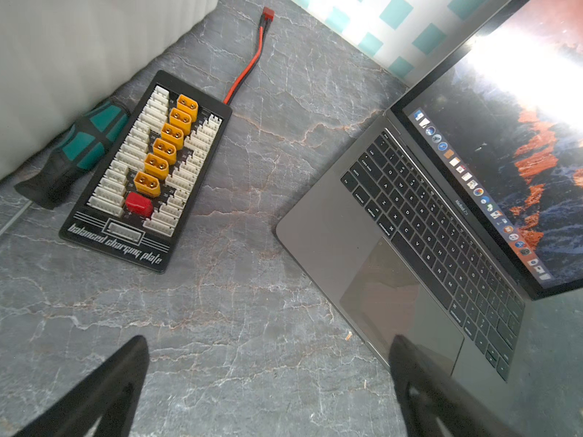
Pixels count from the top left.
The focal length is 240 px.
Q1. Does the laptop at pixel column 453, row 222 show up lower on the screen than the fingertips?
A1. no

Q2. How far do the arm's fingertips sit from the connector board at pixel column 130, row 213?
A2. approx. 12.8 cm

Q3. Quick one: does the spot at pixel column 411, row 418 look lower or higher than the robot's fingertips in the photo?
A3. lower

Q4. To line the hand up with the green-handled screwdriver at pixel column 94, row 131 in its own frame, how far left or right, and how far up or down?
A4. left by 11.7 cm, then up by 5.9 cm

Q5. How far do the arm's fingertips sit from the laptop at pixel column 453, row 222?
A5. approx. 30.6 cm

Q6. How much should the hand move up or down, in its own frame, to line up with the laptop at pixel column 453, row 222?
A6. down by 5.6 cm

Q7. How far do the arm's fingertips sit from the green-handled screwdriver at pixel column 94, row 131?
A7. approx. 17.1 cm

